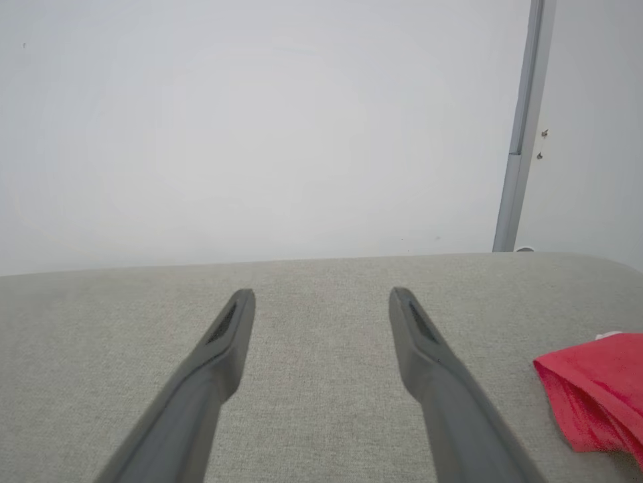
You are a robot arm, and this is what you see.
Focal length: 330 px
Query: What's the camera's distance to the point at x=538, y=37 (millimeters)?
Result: 490 mm
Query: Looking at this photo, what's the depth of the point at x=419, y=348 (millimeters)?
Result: 81 mm
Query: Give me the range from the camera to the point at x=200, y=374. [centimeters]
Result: 7.2 cm
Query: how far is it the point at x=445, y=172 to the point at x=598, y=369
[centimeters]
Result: 40.6 cm
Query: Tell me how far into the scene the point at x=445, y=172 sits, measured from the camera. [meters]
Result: 0.566 m
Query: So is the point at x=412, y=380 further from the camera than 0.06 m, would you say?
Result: yes
